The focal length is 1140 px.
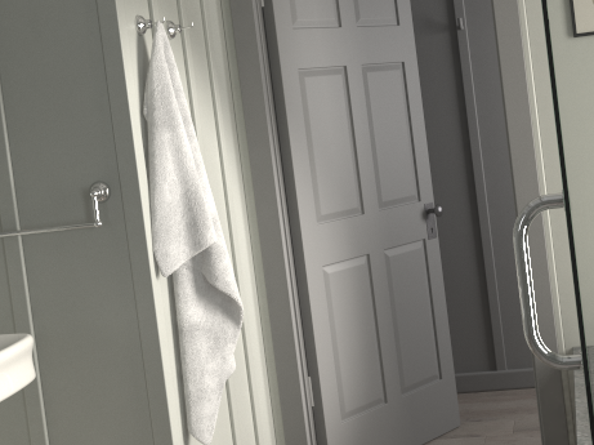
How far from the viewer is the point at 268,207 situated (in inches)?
160

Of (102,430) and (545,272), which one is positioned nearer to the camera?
(102,430)

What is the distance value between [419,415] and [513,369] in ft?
2.82

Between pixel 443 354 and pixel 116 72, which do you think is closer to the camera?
pixel 116 72

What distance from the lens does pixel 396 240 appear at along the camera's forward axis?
4509mm

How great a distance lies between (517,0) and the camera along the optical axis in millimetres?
3791

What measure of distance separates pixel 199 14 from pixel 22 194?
3.14ft

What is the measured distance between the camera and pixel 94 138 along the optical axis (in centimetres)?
312

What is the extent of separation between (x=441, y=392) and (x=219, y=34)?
69.1 inches

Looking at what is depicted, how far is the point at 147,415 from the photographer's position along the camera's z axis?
3179 millimetres

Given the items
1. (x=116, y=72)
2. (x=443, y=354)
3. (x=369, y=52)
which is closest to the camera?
(x=116, y=72)

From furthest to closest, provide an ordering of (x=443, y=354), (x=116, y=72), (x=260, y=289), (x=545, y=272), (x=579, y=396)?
1. (x=443, y=354)
2. (x=260, y=289)
3. (x=545, y=272)
4. (x=579, y=396)
5. (x=116, y=72)

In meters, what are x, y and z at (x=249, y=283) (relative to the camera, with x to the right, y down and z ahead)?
(-0.17, 0.21, 4.05)

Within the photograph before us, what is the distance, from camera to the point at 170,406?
317 cm

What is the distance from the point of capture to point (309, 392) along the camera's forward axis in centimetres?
419

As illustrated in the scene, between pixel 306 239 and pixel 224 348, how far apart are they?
89cm

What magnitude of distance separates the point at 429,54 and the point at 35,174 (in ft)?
8.22

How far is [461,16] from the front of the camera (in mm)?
5126

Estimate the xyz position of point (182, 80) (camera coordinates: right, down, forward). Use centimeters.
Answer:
(-36, -44, 355)

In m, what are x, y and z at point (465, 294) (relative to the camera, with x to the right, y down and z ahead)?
(0.79, 0.33, 5.29)

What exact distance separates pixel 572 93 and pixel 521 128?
287 cm

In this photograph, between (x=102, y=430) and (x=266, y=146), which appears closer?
(x=102, y=430)

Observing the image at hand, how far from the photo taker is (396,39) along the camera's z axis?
14.9 feet
